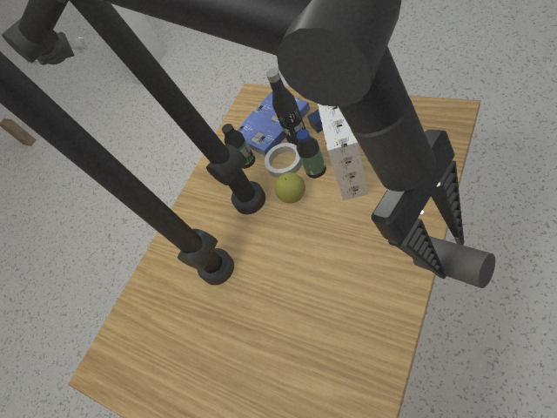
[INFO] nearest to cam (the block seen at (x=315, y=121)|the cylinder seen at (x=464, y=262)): cylinder
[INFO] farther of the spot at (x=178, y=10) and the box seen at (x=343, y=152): box seen at (x=343, y=152)
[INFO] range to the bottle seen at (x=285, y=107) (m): 1.00
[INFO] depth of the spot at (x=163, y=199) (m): 2.07
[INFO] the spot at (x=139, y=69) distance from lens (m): 0.73
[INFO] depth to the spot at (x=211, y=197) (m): 1.11
